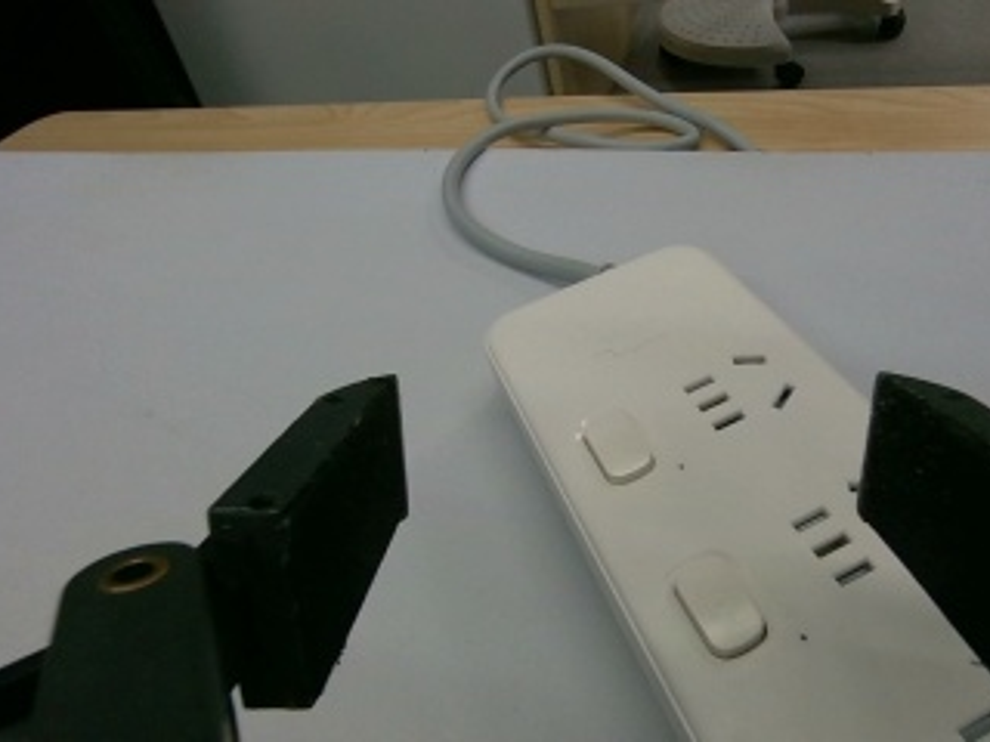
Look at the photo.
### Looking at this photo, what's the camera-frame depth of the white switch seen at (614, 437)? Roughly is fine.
15 cm, roughly.

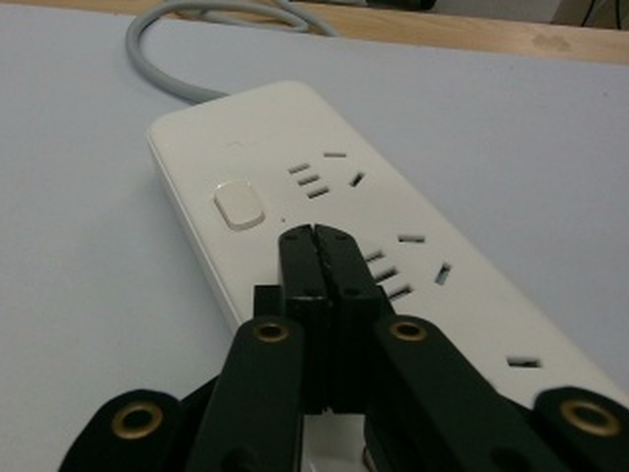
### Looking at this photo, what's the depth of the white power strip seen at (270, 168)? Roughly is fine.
14 cm, roughly.

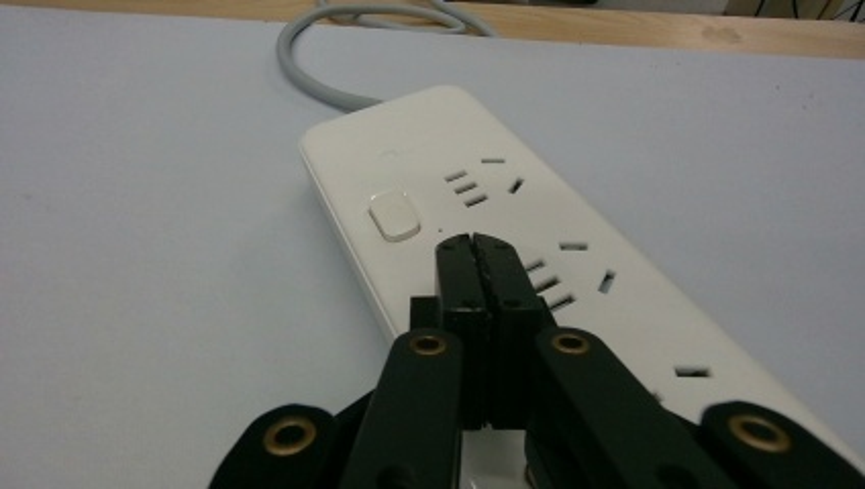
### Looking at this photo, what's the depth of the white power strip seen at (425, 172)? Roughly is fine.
14 cm, roughly.

